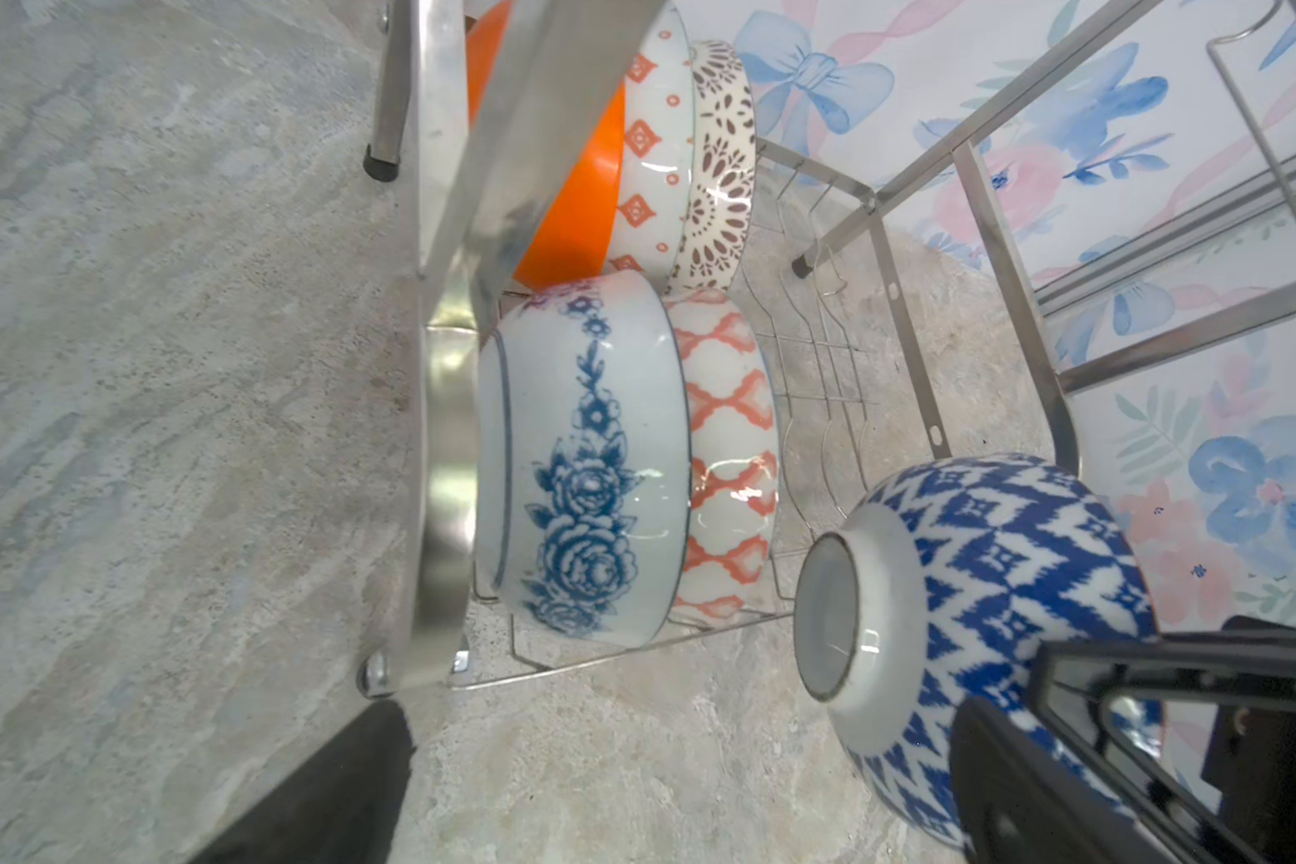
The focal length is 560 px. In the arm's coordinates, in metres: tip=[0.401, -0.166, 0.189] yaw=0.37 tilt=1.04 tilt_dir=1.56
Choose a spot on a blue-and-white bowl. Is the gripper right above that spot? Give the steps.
Blue-and-white bowl: pixel (1011, 580)
Going straight down, the gripper lands at: (441, 720)
Gap right in the image ≈ 0.091 m
Gap up in the image ≈ 0.029 m
Image right, in the arm's axes = (cos(yaw), sin(yaw)) = (cos(0.37), sin(0.37)) = (0.932, 0.362)
Image up, in the arm's axes = (-sin(yaw), cos(yaw)) = (-0.362, 0.932)
Move = gap right × image right + gap up × image up = 0.091 × (0.932, 0.362) + 0.029 × (-0.362, 0.932) = (0.074, 0.060) m
New position = tip + move = (0.401, -0.166) + (0.074, 0.060) = (0.475, -0.106) m
Length of the move = √(0.074² + 0.060²) = 0.095 m
Lined up (within 0.02 m)? 0.095 ≥ 0.02, so no
